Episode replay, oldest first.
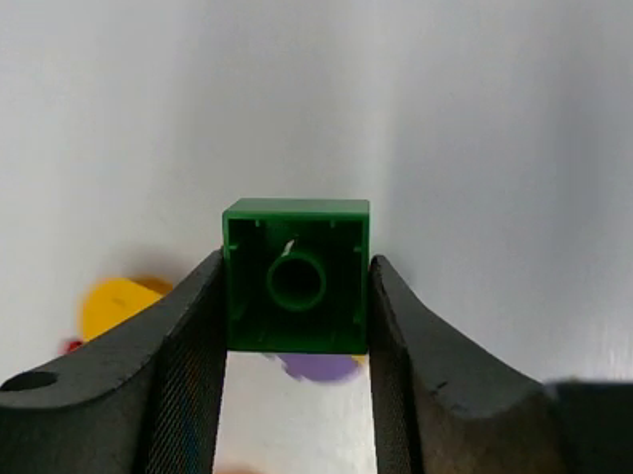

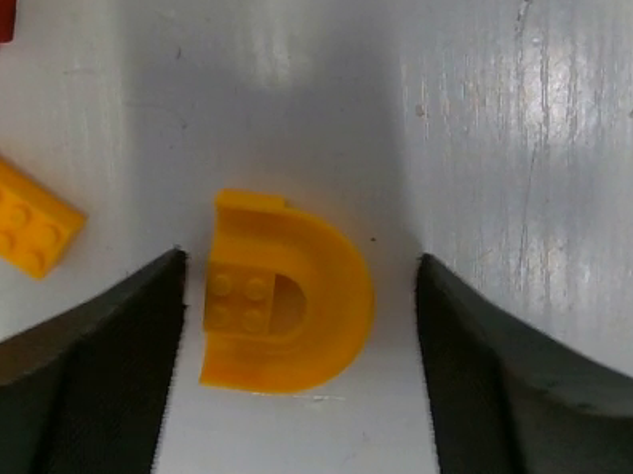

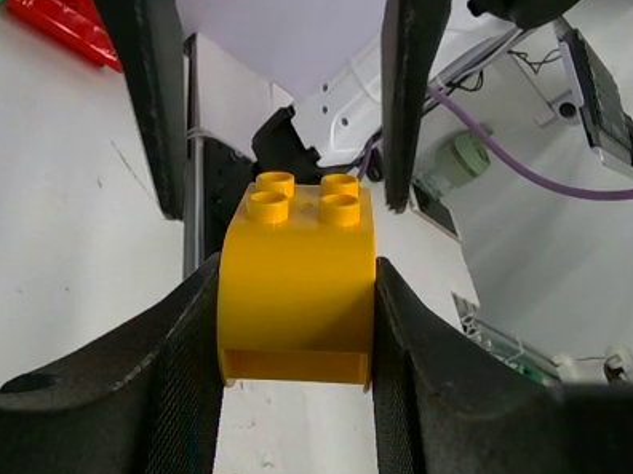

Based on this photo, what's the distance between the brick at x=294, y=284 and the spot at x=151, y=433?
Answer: around 2.0 inches
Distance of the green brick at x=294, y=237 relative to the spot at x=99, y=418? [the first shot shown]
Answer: around 3.0 inches
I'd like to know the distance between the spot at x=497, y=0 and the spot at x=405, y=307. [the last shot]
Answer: around 14.4 inches
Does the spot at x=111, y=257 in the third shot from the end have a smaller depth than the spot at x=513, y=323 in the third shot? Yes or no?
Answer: yes
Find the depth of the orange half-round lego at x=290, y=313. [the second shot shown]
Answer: around 6.0 inches
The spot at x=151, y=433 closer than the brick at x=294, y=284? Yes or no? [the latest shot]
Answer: yes
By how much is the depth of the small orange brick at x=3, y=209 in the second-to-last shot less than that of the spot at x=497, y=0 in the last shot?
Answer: 10.5 inches
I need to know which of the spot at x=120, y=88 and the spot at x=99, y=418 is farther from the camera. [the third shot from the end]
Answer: the spot at x=120, y=88
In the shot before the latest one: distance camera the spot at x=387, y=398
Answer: around 6.5 inches
